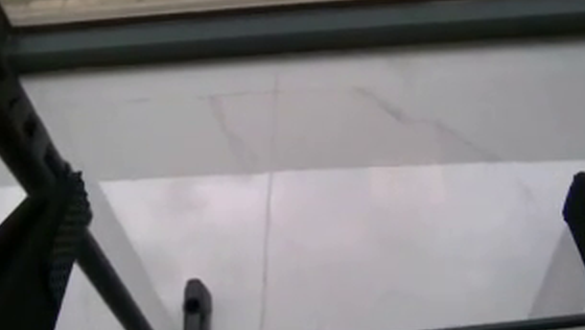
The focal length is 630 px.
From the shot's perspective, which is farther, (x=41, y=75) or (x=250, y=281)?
(x=41, y=75)

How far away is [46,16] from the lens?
127.5 cm

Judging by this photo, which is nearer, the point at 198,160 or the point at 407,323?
the point at 407,323

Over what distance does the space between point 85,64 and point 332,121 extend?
524 millimetres

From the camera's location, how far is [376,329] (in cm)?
88.6

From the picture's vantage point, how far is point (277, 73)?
4.043ft

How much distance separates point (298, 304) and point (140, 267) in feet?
0.857

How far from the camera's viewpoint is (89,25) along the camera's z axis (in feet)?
4.178

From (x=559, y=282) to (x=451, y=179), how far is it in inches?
9.26

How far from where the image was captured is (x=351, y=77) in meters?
1.212

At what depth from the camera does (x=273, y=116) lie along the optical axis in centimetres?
116.9

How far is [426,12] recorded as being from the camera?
47.84 inches

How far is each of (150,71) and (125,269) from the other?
0.452 metres

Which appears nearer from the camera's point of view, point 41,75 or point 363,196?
point 363,196

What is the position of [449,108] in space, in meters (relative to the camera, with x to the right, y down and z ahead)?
(0.281, -0.100, 1.141)

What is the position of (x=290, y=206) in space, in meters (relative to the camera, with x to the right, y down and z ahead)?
(-0.004, 0.069, 1.036)

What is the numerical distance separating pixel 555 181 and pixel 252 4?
0.650m

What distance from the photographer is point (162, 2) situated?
1251 mm

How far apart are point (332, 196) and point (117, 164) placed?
396 mm

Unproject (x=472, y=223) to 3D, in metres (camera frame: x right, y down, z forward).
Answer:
(0.281, 0.092, 0.983)

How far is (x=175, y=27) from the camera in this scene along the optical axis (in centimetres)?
124.8
